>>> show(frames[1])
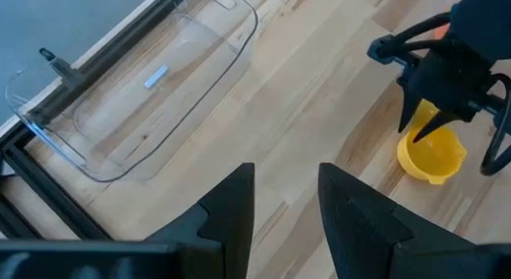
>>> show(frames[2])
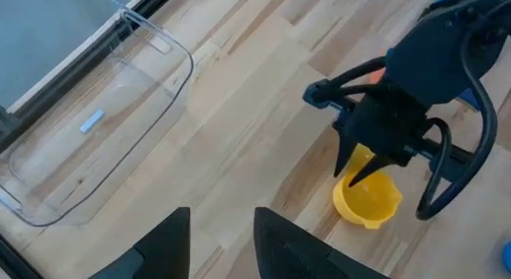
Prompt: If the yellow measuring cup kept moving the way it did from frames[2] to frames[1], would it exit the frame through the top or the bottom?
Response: the top

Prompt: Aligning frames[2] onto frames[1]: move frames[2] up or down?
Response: up

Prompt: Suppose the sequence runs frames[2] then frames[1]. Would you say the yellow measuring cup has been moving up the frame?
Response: yes

